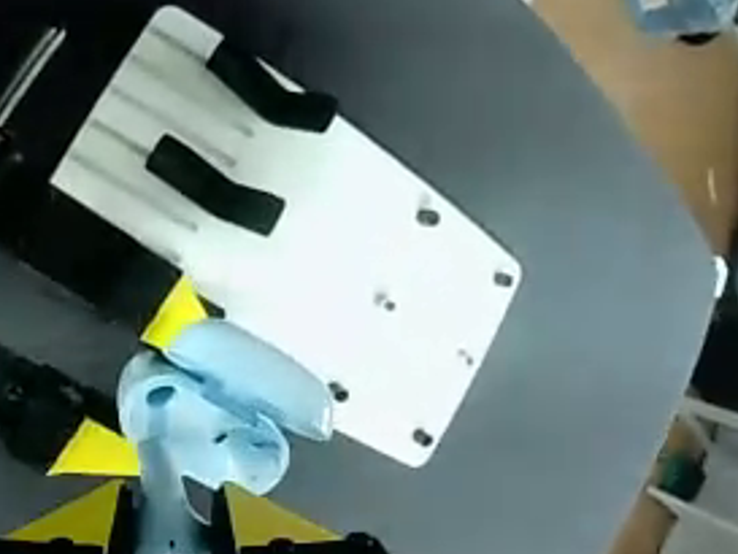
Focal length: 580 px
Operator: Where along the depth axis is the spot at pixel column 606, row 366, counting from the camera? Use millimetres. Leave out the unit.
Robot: 504
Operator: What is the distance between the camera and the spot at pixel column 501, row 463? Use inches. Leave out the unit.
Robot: 17.3
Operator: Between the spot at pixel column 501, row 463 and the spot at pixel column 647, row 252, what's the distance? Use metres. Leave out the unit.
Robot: 0.254
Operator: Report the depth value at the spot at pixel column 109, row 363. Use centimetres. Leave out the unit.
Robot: 27.6
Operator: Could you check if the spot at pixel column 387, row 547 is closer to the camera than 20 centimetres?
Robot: nope
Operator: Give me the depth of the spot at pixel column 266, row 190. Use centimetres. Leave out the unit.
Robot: 27.6
